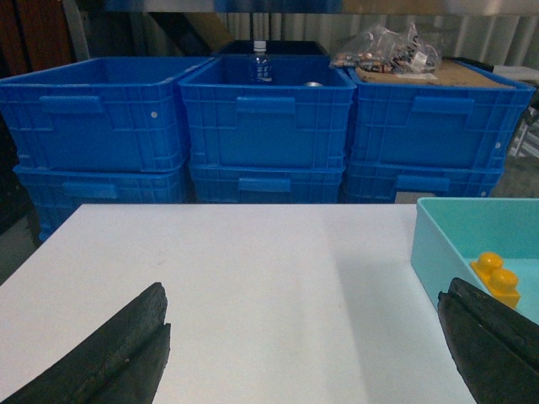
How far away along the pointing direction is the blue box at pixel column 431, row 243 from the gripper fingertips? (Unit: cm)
26.3 cm
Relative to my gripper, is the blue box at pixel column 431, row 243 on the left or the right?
right
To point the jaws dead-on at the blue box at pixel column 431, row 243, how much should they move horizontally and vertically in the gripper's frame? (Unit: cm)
18.2 cm right / 17.8 cm down
